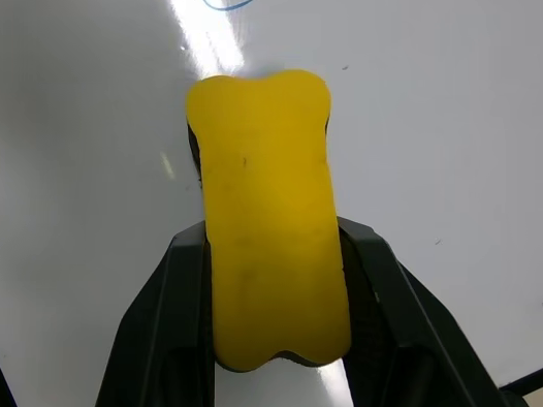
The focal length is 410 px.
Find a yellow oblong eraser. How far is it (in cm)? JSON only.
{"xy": [279, 290], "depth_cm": 7.7}
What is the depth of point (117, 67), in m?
0.12
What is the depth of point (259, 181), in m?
0.08
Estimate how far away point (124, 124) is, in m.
0.12
